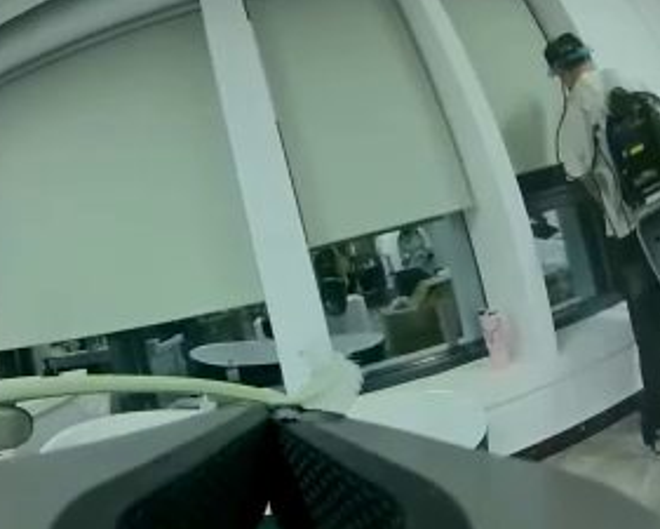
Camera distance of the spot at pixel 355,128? 1.54 m
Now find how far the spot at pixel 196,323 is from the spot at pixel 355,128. 1.21 m
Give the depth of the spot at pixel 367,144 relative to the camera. 1.54 m
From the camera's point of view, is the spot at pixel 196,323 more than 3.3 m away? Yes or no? No
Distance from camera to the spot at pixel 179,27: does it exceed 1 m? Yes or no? Yes
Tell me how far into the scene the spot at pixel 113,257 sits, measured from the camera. 1.41 m
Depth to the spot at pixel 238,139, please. 1.35 m
